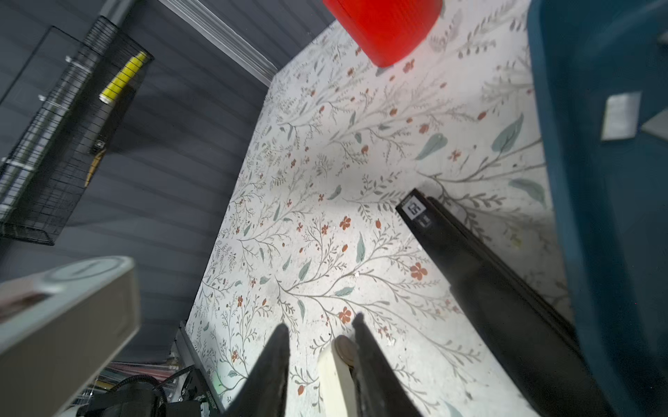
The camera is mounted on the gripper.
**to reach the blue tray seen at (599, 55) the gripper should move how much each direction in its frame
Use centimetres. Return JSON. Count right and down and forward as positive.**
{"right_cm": 18.4, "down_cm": -9.9, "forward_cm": 11.3}

